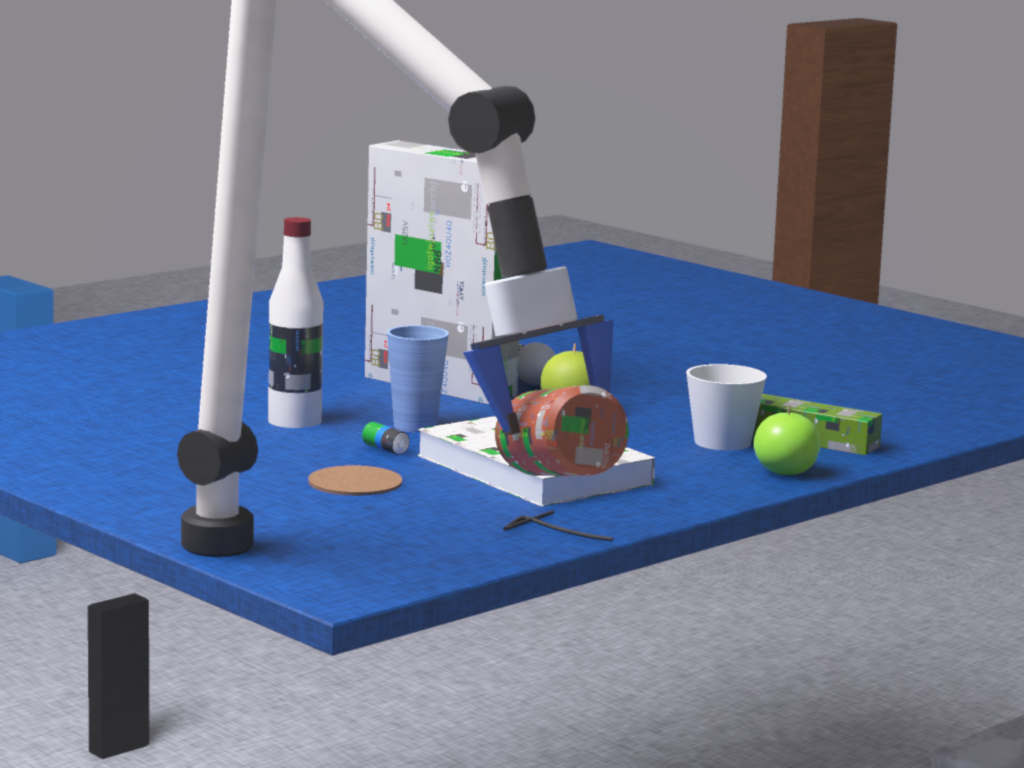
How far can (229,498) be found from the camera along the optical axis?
7.958 feet

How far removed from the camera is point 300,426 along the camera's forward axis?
9.444 ft

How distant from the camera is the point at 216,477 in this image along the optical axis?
2.400 metres

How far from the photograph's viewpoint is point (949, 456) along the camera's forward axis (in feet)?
9.366

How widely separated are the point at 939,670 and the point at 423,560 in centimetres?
255.8

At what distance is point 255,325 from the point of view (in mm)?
3359

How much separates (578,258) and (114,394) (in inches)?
41.27

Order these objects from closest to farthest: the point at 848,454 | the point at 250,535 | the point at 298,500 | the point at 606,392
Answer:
the point at 606,392 → the point at 250,535 → the point at 298,500 → the point at 848,454

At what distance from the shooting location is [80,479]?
2656 millimetres

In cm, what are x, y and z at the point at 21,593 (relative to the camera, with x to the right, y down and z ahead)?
(-96.5, 41.2, 506.0)

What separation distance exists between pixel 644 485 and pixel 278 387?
1.469 feet

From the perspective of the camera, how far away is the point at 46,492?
8.557 ft

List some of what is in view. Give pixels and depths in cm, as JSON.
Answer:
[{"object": "coaster", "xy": [355, 480], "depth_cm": 267.1}, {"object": "bottle", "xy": [296, 334], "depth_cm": 285.1}]

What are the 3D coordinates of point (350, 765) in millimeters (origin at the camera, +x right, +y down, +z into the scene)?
(-269, 635, 4278)

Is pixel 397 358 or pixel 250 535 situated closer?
pixel 250 535

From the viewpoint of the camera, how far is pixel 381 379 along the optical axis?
10.154 ft

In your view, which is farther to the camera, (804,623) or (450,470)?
(804,623)

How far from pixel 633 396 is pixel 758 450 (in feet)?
1.135
